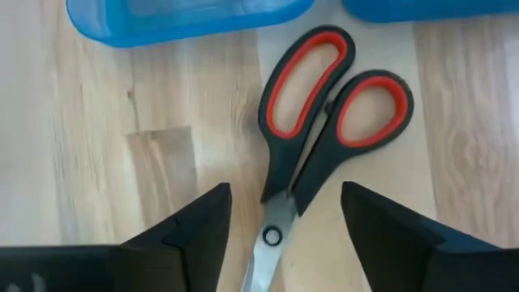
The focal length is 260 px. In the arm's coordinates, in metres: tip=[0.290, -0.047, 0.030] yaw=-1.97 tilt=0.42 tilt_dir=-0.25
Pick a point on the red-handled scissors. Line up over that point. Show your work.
Red-handled scissors: pixel (324, 130)
Where the gripper would land: (284, 187)
Offset right in the image ≈ 0.022 m
Offset up in the image ≈ 0.031 m
Image right, in the arm's axes = (cos(yaw), sin(yaw)) = (cos(-1.97), sin(-1.97)) = (-0.389, -0.921)
Image up, in the arm's axes = (-sin(yaw), cos(yaw)) = (0.921, -0.389)
Move = offset right × image right + offset up × image up = 0.022 × (-0.389, -0.921) + 0.031 × (0.921, -0.389) = (0.020, -0.032) m
New position = tip + move = (0.290, -0.047) + (0.020, -0.032) = (0.310, -0.079) m
Distance to move = √(0.020² + (-0.032)²) = 0.038 m
Lined up before the move (within 0.02 m)? 0.038 ≥ 0.02, so no
